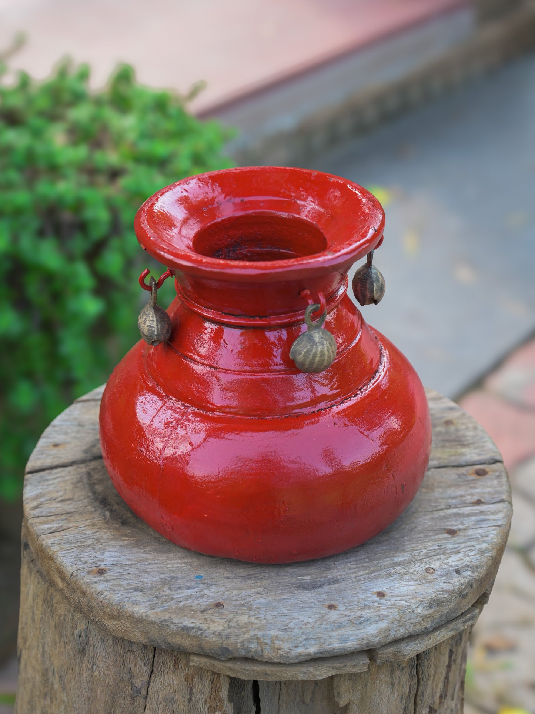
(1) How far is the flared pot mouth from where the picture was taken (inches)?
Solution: 35.4 in
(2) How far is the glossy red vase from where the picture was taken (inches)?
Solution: 32.6 in
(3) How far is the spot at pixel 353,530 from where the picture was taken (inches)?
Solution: 33.2 in
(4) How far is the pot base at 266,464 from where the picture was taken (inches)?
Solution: 32.0 in
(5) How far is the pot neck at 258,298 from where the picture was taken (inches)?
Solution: 32.0 in
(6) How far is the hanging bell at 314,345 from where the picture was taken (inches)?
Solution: 31.2 in
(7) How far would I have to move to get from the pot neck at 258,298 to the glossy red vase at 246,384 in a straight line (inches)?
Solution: 2.4 in
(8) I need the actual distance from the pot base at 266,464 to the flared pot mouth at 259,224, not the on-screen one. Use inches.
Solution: 7.4 in
